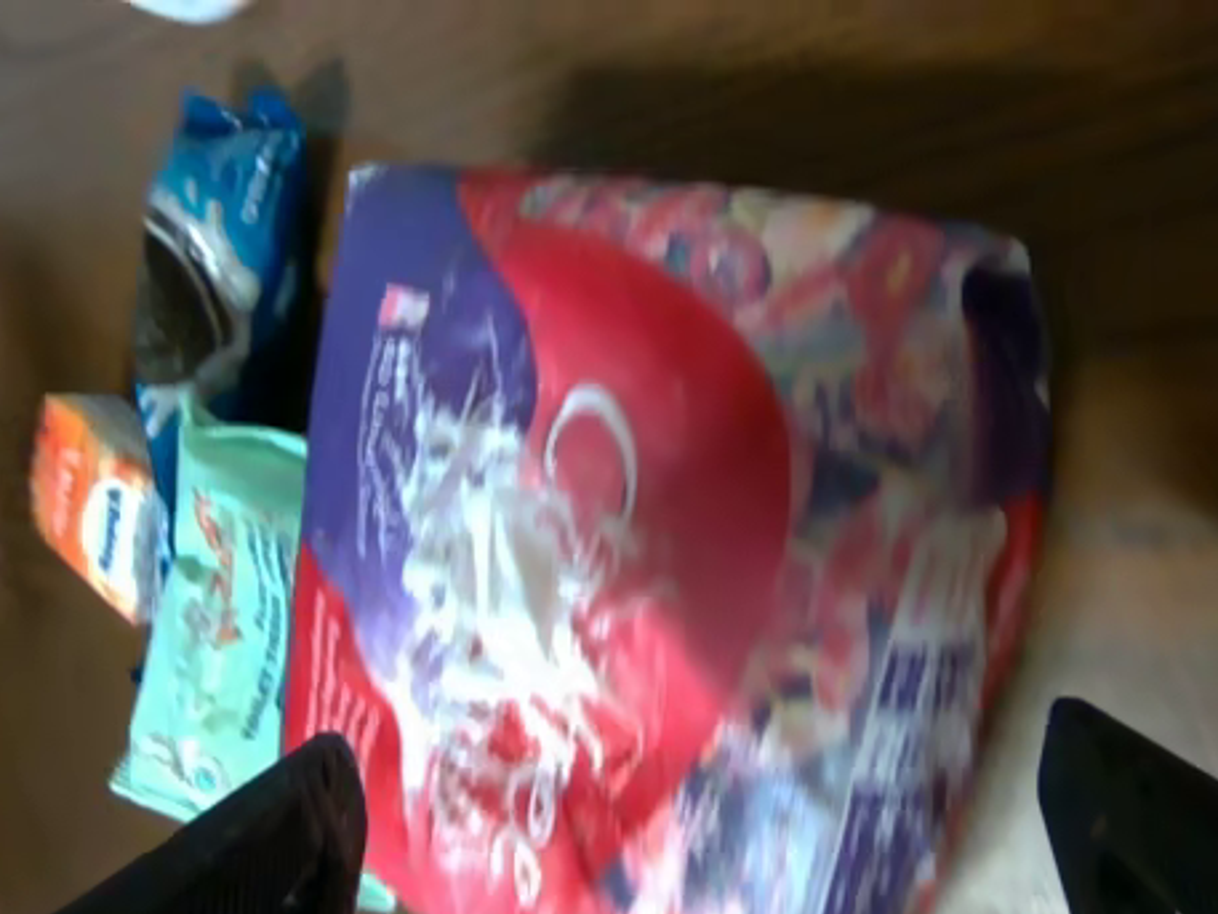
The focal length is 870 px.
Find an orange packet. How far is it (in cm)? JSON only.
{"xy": [89, 483], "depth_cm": 26.6}
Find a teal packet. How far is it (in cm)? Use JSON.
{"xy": [209, 702], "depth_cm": 21.5}
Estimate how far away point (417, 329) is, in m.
0.131
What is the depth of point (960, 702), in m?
0.108
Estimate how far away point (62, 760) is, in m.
0.367
